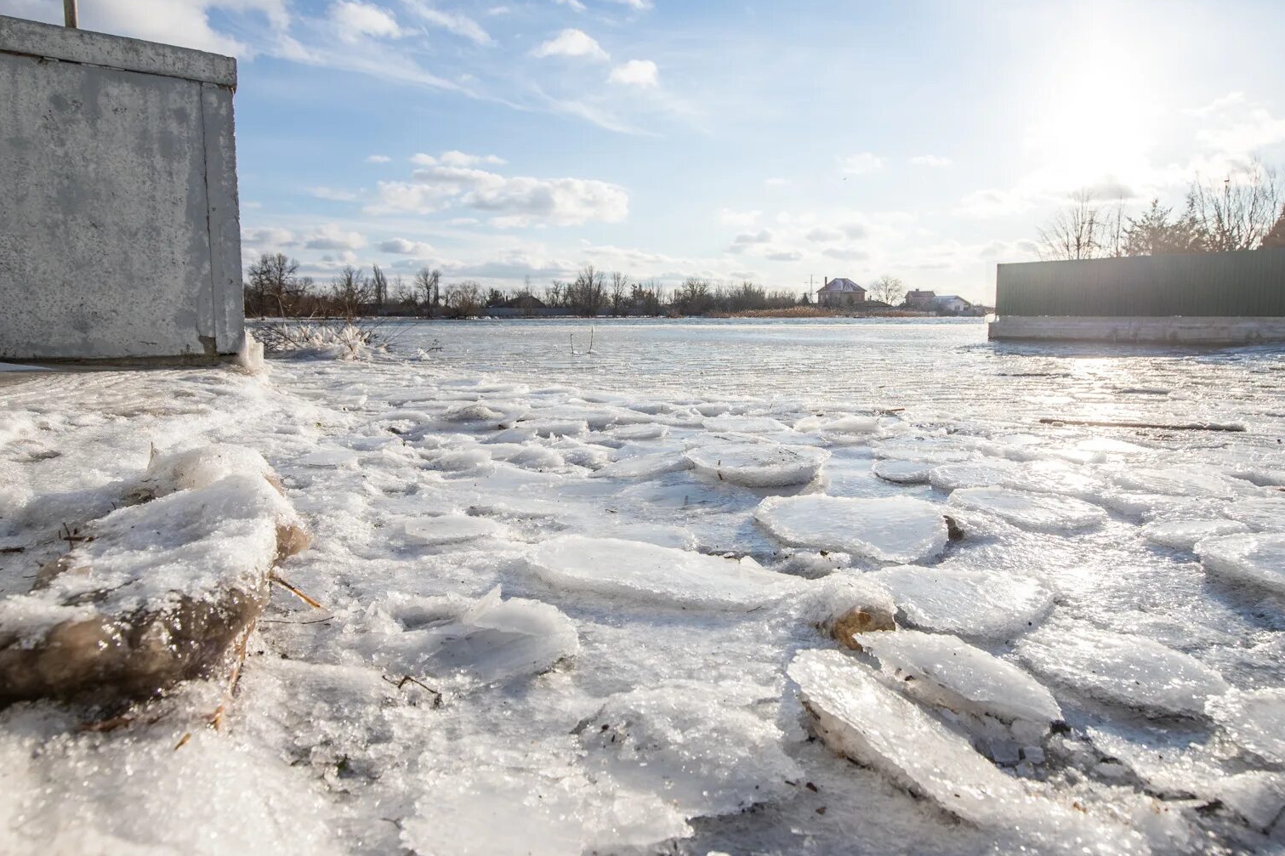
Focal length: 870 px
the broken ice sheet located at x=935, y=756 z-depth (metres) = 0.863
